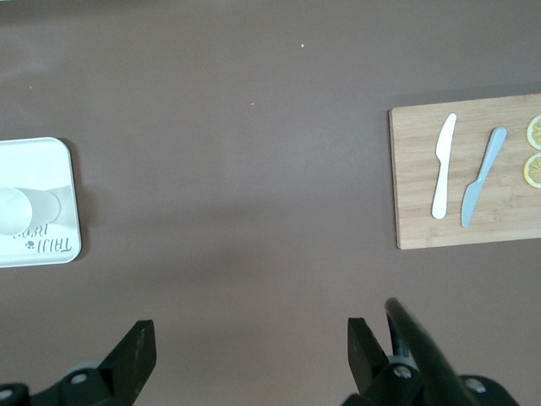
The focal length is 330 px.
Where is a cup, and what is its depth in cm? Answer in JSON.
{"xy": [19, 212], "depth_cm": 51.8}
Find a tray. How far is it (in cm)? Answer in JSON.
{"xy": [34, 165], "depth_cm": 56.4}
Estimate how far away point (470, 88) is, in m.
0.540
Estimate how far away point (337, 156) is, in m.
0.554
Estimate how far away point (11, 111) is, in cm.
56.0
